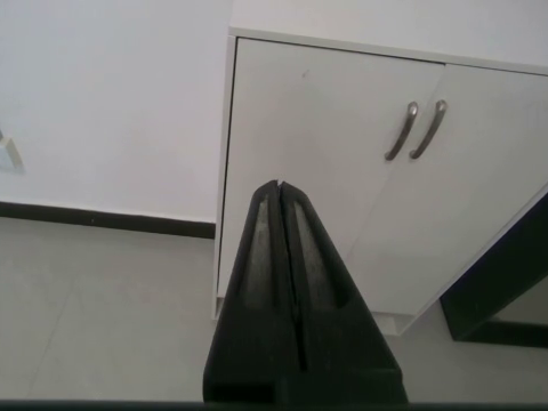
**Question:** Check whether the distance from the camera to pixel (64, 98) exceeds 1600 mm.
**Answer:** Nope.

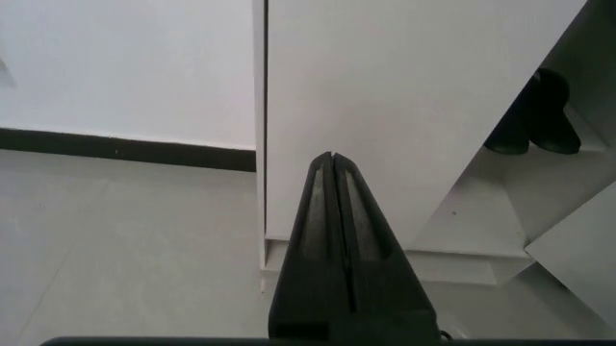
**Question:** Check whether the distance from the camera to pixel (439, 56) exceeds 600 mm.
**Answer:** Nope.

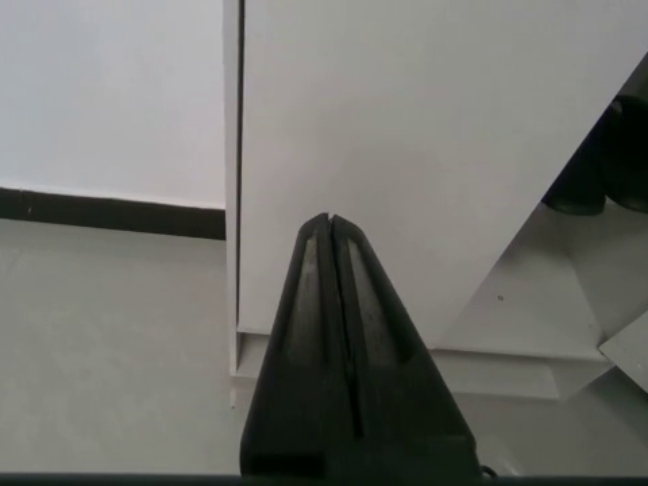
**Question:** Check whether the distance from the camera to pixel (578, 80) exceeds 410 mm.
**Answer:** Nope.

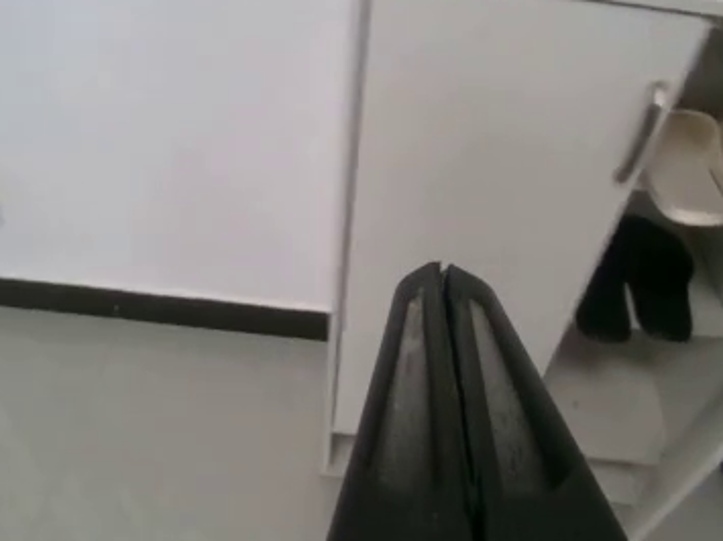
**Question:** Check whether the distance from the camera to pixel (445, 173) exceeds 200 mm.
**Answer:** Yep.

